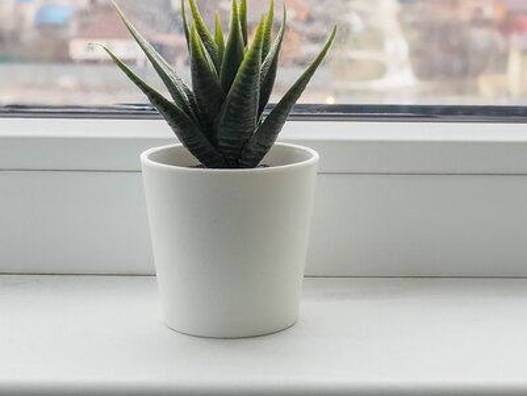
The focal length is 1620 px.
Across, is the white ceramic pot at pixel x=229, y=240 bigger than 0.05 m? Yes.
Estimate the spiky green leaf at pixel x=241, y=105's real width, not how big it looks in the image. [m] Roughly 0.016 m.
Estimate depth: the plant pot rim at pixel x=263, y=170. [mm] Roughly 798 mm.
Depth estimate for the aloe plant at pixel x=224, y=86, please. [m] Roughly 0.830 m.
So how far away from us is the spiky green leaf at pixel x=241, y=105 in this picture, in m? Roughly 0.807 m.
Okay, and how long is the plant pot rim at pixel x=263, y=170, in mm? Roughly 92 mm.
